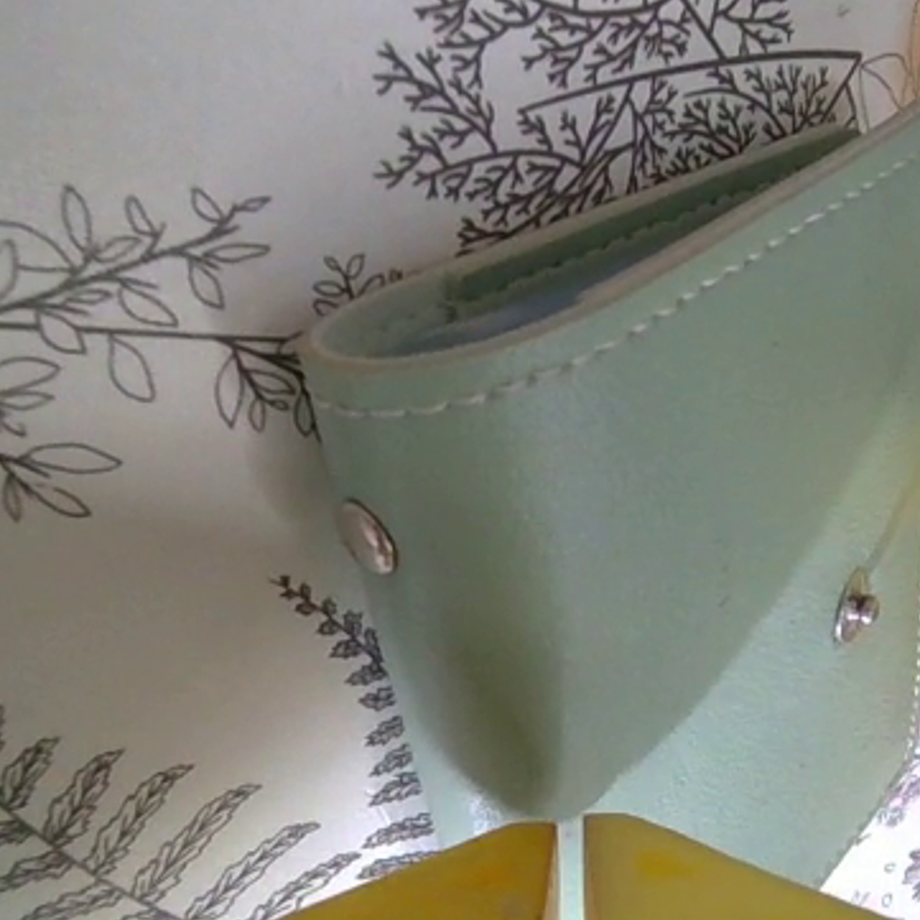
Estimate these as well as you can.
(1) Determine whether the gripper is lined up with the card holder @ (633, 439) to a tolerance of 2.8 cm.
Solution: no
